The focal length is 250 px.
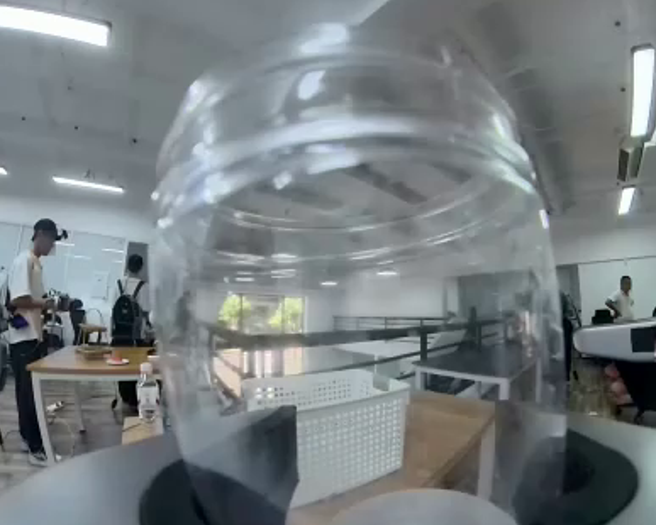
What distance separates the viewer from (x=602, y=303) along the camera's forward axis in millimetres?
3150

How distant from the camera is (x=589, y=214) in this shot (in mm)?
3542

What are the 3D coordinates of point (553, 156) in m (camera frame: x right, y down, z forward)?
(3.156, -1.677, 2.681)

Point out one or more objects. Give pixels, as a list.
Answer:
- close clear cup (358, 278)

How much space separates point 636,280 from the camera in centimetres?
262.4

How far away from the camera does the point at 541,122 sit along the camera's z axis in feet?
7.26

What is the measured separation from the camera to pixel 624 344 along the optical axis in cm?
10.3

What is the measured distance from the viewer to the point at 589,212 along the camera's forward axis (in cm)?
354.0

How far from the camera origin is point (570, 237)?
384.7cm

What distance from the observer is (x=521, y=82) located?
1.82 metres
